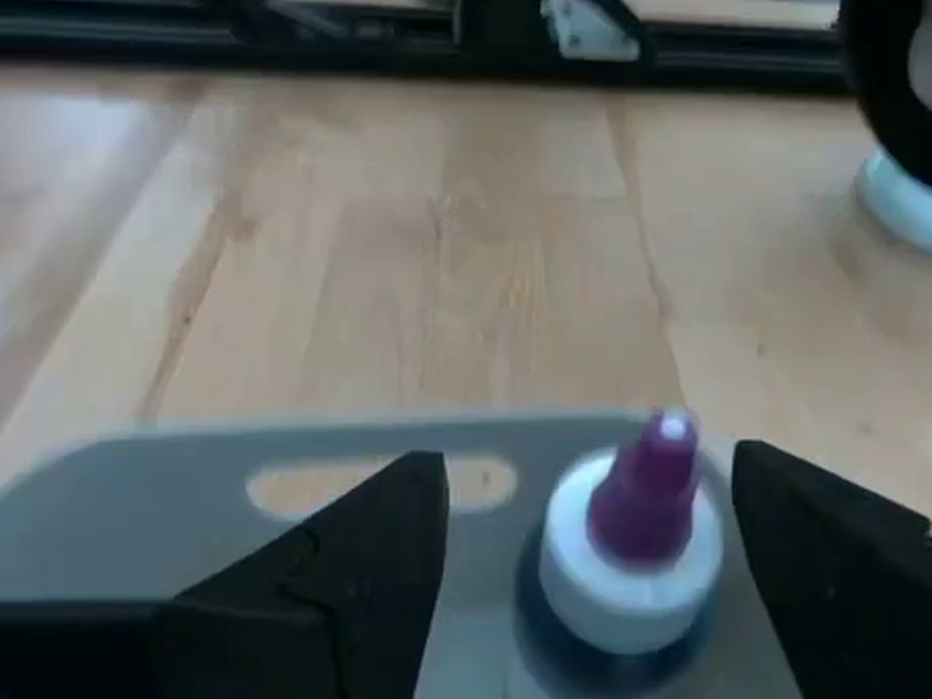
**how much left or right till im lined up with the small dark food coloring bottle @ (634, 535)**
0.6 centimeters right.

